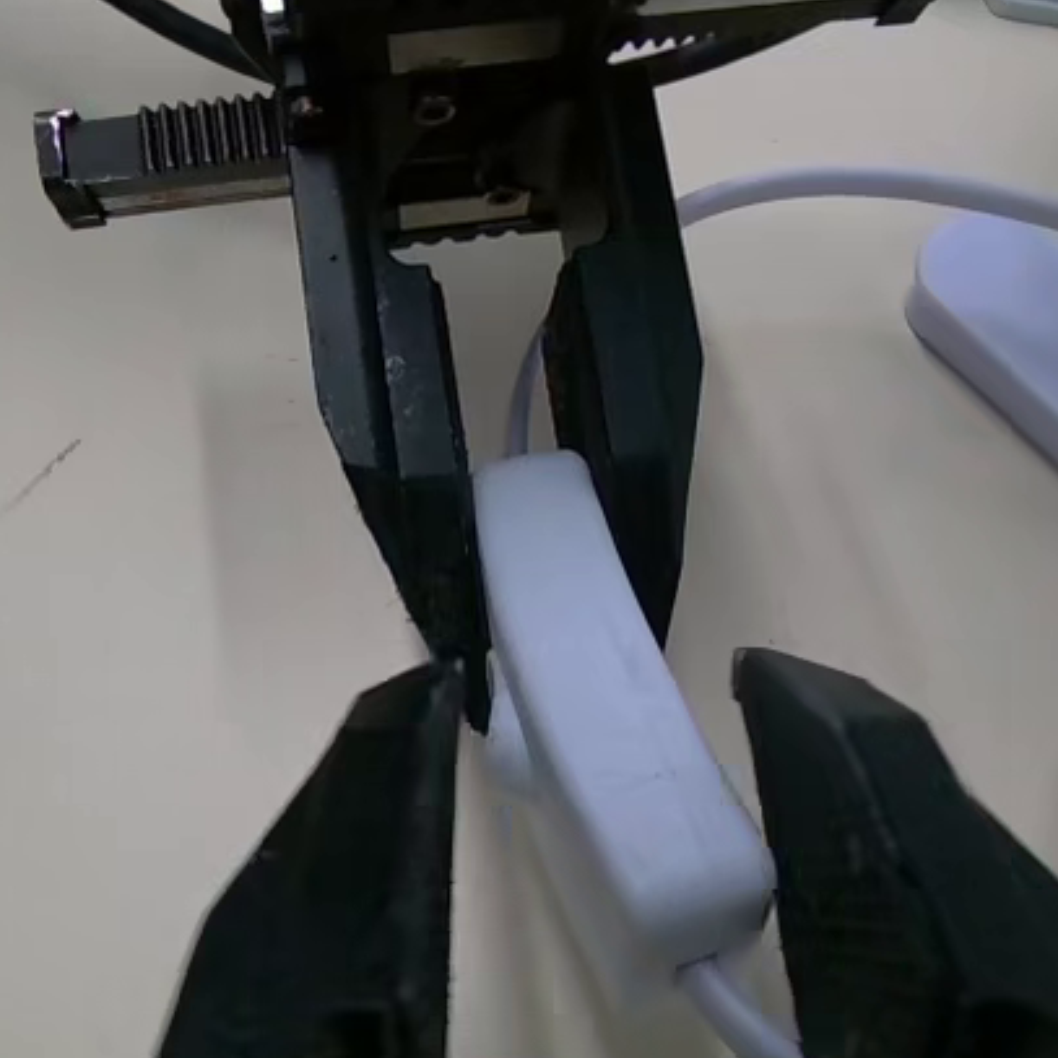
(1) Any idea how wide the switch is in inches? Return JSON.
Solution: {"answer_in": 0.8}
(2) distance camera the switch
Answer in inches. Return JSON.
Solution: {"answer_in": 3.7}
